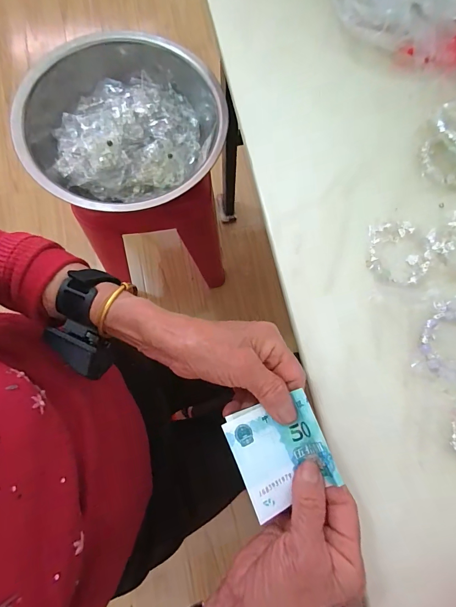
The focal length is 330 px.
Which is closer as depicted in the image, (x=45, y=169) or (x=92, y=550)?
(x=92, y=550)

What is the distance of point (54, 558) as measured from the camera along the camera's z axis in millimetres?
232

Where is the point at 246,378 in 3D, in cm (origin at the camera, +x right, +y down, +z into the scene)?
(1.4, 5.5, 24.0)

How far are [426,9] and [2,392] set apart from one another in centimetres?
54.6

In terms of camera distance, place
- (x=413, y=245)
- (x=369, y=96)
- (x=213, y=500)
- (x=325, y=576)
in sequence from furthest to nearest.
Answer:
(x=213, y=500), (x=369, y=96), (x=413, y=245), (x=325, y=576)

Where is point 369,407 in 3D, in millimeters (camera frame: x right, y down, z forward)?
(128, 94, 296)

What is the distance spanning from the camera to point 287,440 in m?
0.251

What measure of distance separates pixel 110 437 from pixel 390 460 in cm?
25.5

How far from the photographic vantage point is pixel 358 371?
0.303m

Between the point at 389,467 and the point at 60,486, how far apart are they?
0.267 metres

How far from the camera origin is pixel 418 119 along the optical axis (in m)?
0.360

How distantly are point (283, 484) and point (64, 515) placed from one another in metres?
0.165

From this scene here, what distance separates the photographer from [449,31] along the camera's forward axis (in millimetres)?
366

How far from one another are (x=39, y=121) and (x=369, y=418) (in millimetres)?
787

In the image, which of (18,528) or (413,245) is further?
(413,245)

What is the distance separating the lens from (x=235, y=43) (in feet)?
1.391

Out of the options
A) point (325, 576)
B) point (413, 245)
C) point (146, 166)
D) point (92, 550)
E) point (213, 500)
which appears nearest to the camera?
point (325, 576)

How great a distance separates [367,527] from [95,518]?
22.6 cm

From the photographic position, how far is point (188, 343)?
245 mm

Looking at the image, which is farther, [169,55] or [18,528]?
[169,55]

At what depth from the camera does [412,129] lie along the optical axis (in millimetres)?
361

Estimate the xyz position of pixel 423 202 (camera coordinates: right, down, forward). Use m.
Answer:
(0.205, -0.106, 0.343)

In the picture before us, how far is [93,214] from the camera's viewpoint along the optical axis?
672 mm
